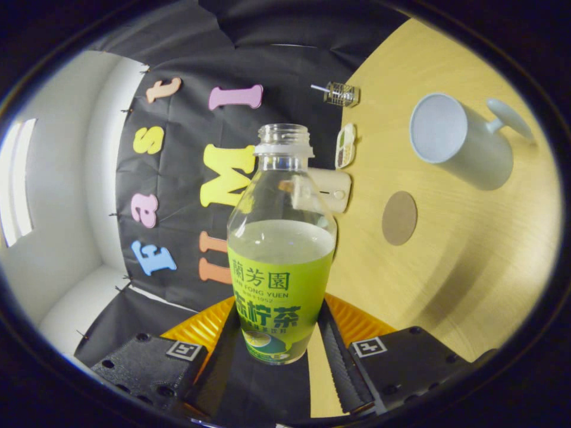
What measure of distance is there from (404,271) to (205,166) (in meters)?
0.955

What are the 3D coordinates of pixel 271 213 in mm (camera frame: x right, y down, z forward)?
(-6, 0, 89)

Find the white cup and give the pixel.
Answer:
(458, 143)

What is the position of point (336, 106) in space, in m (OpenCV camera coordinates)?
(0.245, -0.588, 0.746)

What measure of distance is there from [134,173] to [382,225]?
51.63 inches

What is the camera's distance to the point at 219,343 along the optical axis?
0.073 metres

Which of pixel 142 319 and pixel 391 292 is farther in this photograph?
pixel 142 319

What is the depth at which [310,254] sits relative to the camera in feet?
0.288

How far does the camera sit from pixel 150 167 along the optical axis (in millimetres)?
884

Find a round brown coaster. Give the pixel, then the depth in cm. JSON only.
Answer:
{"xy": [399, 217], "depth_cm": 32.8}

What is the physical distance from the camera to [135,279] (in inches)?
42.42

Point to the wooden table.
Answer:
(464, 267)

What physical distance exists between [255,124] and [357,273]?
2.711 feet

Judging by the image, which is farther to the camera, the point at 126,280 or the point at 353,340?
the point at 126,280

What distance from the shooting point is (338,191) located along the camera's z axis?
1.738 ft

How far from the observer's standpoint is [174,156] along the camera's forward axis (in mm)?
863

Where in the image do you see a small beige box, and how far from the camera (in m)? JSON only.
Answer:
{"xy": [333, 189], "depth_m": 0.529}

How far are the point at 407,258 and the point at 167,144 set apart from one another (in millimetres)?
1163

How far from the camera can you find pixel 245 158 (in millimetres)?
866

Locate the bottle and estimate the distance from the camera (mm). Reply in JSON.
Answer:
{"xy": [280, 250], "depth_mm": 85}

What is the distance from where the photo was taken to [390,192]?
37.7cm
